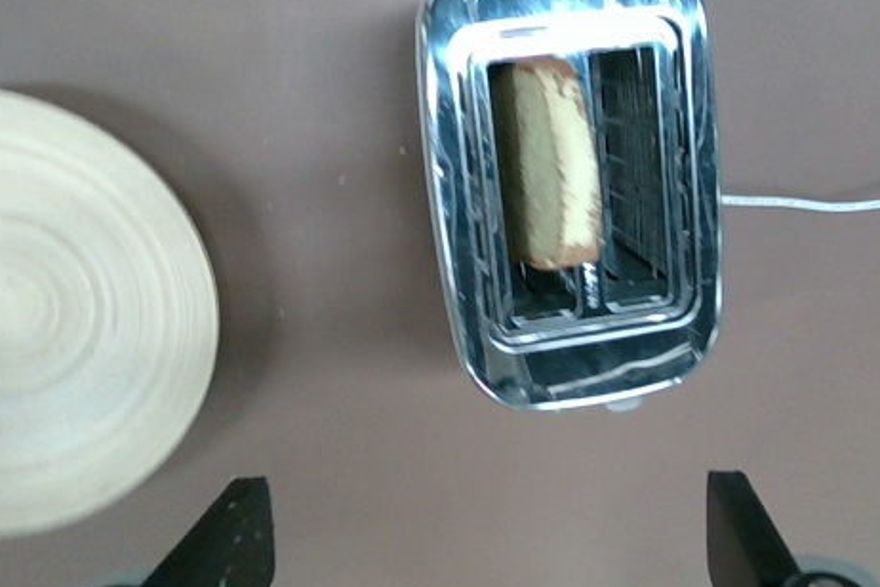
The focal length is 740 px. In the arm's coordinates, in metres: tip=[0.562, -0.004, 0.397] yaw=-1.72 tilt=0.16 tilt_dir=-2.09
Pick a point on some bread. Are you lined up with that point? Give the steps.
Bread: at (551, 159)
Going straight down, the gripper lands at: (451, 262)
Offset right in the picture ≈ 0.046 m
Offset up in the picture ≈ 0.055 m
Picture right, in the arm's axes = (cos(yaw), sin(yaw)) = (cos(-1.72), sin(-1.72)) = (-0.149, -0.989)
Picture up, in the arm's axes = (-sin(yaw), cos(yaw)) = (0.989, -0.149)
Move = offset right * picture right + offset up * picture up = 0.046 * (-0.149, -0.989) + 0.055 * (0.989, -0.149) = (0.048, -0.054) m
New position = tip + move = (0.562, -0.004) + (0.048, -0.054) = (0.610, -0.058) m
Length of the move = sqrt(0.048^2 + (-0.054)^2) = 0.072 m
Lined up (within 0.02 m)? 0.072 >= 0.02, so no
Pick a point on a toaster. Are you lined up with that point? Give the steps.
Toaster: at (566, 366)
Going straight down, the gripper lands at: (451, 262)
Offset right in the picture ≈ 0.061 m
Offset up in the picture ≈ -0.062 m
Picture right, in the arm's axes = (cos(yaw), sin(yaw)) = (cos(-1.72), sin(-1.72)) = (-0.149, -0.989)
Picture up, in the arm's axes = (-sin(yaw), cos(yaw)) = (0.989, -0.149)
Move = offset right * picture right + offset up * picture up = 0.061 * (-0.149, -0.989) + (-0.062) * (0.989, -0.149) = (-0.070, -0.051) m
New position = tip + move = (0.562, -0.004) + (-0.070, -0.051) = (0.492, -0.055) m
Length of the move = sqrt((-0.070)^2 + (-0.051)^2) = 0.087 m
Lined up (within 0.02 m)? 0.087 >= 0.02, so no
